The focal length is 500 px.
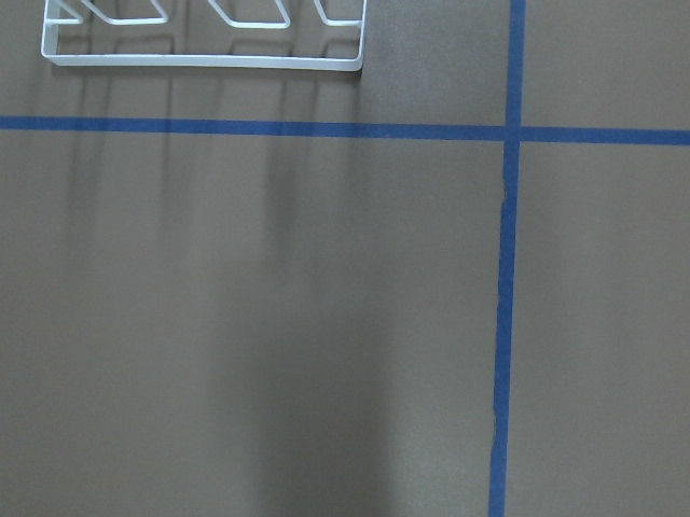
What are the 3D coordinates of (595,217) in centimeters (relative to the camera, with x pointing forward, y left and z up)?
(32.0, -16.0, 2.6)

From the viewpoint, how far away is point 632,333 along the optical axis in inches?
12.33

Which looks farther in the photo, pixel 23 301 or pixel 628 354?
pixel 23 301

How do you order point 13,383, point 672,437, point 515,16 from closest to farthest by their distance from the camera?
point 672,437 → point 515,16 → point 13,383

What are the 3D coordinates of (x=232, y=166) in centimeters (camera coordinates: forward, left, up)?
(34.6, 7.9, 6.3)

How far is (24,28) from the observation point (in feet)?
1.21

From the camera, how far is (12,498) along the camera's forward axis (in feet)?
1.14

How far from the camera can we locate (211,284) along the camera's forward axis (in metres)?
0.34

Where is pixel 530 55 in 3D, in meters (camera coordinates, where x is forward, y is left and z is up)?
(0.329, -0.122, 0.133)

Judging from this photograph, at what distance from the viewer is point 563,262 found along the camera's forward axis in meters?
0.32

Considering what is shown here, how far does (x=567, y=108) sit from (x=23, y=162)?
1.255ft

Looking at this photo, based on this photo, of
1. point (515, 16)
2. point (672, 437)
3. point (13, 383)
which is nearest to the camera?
point (672, 437)

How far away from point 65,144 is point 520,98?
1.050 feet

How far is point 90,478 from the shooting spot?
344 millimetres

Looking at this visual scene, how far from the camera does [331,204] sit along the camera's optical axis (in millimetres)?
338

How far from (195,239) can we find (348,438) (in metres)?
0.17

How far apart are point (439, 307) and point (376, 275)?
4.6cm

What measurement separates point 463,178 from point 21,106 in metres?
0.32

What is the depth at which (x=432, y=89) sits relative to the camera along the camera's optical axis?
335 millimetres

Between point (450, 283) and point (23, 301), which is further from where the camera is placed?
point (23, 301)

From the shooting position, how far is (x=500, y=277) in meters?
0.32

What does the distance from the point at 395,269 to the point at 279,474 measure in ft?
0.51
